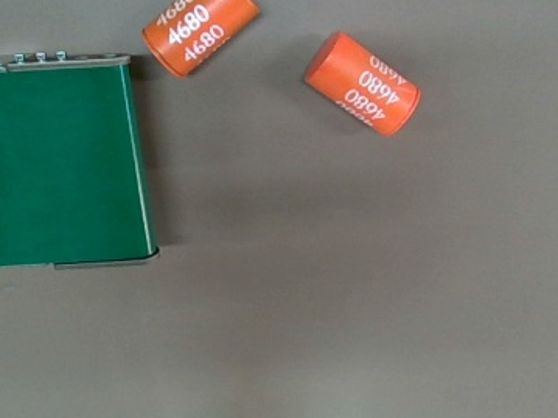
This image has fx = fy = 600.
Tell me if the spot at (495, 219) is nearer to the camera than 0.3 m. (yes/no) no
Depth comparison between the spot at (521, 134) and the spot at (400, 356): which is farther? spot at (400, 356)
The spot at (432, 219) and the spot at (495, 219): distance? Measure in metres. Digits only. 0.059
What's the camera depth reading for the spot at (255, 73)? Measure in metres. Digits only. 0.496
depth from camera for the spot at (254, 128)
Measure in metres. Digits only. 0.513
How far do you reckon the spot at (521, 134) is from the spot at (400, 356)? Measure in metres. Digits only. 0.250
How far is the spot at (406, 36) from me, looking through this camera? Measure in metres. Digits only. 0.487
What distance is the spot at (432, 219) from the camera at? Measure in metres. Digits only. 0.551
